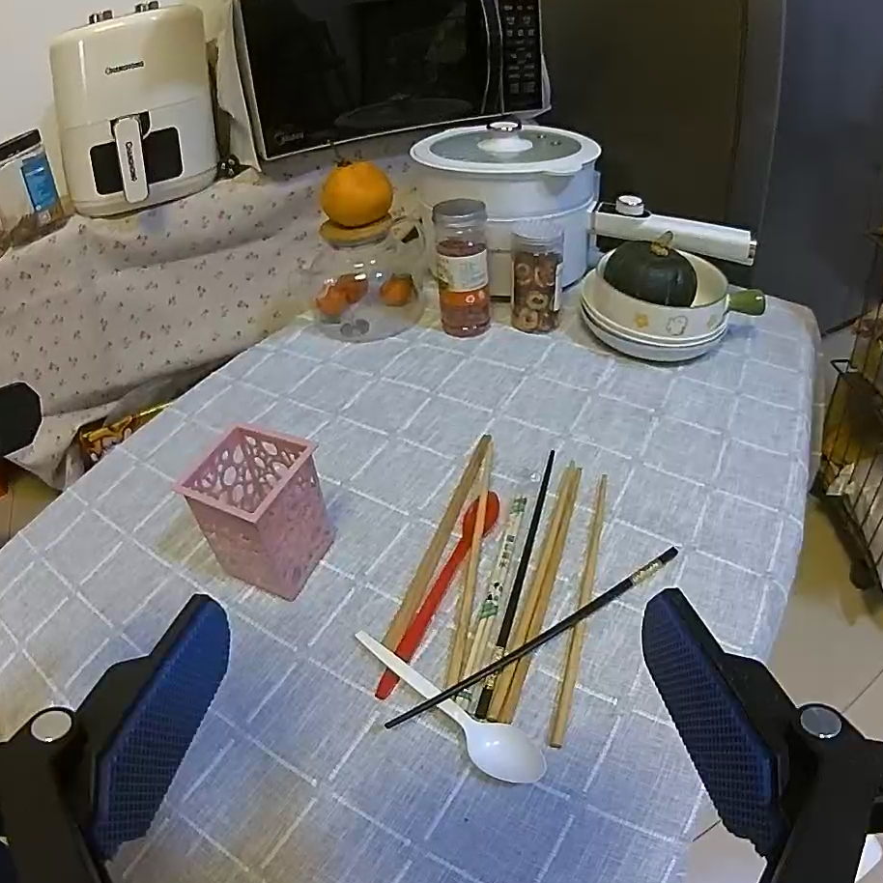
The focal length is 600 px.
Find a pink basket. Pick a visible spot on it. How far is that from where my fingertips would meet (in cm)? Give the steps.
Where the fingertips would meet: pixel (442, 609), depth: about 12.9 cm
Pink basket: pixel (251, 541), depth: about 37.9 cm
Forward = object depth - fingertip depth = 37.9 - 12.9 = 25.0 cm
Right of the fingertips: about -12.4 cm
Down from the fingertips: about 2.7 cm
Straight-line distance = sqrt(forward^2 + right^2 + down^2) = sqrt(25.0^2 + (-12.4)^2 + 2.7^2) = 28.0 cm
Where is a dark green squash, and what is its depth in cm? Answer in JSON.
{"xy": [642, 270], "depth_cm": 56.4}
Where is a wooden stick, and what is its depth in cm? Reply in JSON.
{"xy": [482, 449], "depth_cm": 52.8}
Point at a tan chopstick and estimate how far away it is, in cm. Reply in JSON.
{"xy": [552, 550], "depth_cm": 43.7}
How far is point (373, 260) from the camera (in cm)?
64.6
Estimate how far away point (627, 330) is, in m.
0.585
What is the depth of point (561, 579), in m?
0.421
